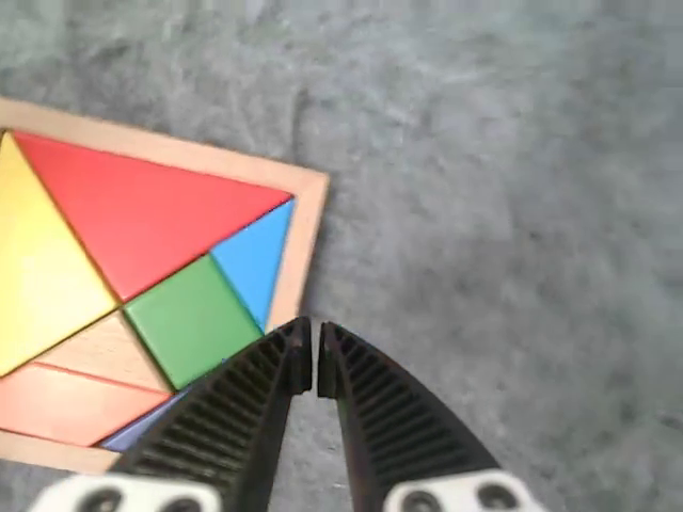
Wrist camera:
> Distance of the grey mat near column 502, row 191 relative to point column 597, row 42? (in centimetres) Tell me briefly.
Just about 6.5cm.
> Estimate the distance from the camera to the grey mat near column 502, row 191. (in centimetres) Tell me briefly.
I'd estimate 18.2cm.
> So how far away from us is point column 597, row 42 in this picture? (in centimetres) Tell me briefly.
17.9cm.
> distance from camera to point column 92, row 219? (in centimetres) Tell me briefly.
17.4cm from the camera.
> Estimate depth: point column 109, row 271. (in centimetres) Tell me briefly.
I'd estimate 17.4cm.
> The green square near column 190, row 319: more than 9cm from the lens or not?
Yes.
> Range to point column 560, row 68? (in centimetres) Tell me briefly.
Roughly 18.0cm.
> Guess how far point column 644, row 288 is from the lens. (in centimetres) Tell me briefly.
Depth: 18.5cm.
